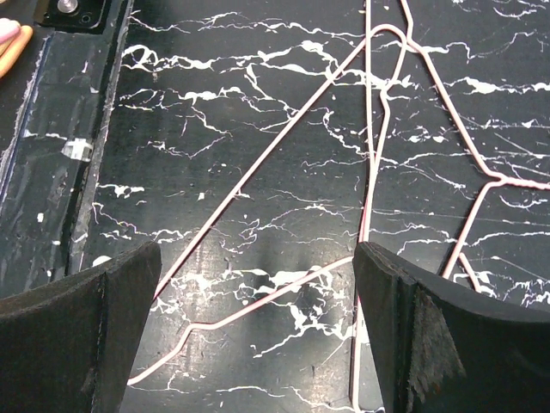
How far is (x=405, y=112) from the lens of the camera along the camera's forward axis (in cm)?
30.9

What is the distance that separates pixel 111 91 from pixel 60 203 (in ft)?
0.379

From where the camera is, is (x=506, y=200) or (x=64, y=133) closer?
(x=506, y=200)

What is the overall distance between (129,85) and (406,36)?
0.271 m

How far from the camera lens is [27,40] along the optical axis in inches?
12.77

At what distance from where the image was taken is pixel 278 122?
1.018ft

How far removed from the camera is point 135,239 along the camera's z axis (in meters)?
0.292

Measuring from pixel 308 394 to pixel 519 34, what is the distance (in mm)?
381

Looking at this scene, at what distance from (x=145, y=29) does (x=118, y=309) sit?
320mm

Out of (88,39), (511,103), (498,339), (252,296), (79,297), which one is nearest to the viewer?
(498,339)

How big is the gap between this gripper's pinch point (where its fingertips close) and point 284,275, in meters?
0.140

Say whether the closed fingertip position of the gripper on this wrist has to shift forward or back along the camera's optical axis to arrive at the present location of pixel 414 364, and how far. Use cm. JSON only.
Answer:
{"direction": "back", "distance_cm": 5.7}

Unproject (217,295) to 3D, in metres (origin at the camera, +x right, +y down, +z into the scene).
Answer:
(-0.048, 0.071, 0.281)

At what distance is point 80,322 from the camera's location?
84mm

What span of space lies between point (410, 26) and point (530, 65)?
11.8cm

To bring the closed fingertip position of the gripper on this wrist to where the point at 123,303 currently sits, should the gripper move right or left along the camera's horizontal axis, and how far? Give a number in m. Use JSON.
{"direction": "left", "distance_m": 0.042}

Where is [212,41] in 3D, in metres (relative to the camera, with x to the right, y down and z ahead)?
(-0.062, -0.164, 0.329)

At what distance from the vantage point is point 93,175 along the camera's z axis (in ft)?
1.004

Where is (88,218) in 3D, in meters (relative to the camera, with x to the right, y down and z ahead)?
(-0.167, 0.008, 0.298)

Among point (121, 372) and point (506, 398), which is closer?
point (506, 398)

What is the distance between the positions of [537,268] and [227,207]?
0.266m

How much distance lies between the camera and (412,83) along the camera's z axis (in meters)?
0.315

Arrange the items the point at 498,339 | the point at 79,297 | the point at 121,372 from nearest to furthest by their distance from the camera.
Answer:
the point at 498,339, the point at 79,297, the point at 121,372

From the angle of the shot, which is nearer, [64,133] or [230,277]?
[230,277]

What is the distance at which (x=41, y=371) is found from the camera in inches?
2.77

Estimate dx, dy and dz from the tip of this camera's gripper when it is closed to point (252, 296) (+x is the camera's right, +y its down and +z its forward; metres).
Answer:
(-0.011, 0.055, 0.131)

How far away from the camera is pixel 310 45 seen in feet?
1.067
